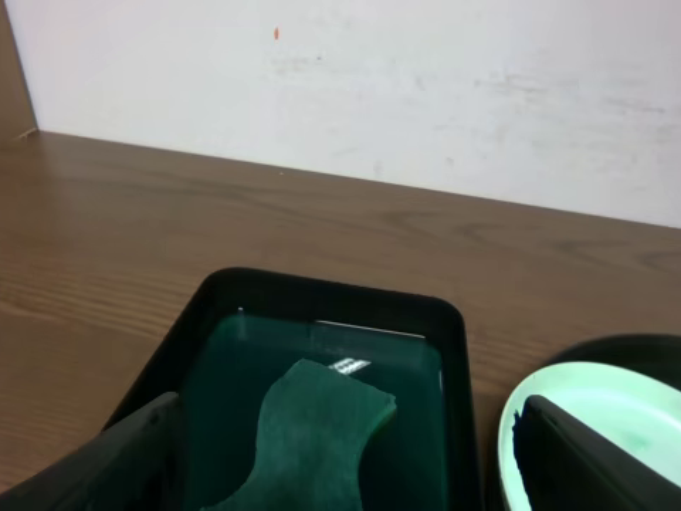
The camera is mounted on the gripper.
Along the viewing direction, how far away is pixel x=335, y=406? approximately 26.1 cm
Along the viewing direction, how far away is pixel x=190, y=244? approximately 45.0 cm
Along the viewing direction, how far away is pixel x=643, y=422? approximately 28.3 cm
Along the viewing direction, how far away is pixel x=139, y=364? approximately 31.9 cm
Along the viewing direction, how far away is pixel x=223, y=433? approximately 27.3 cm
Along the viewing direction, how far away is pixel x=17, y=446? approximately 26.1 cm
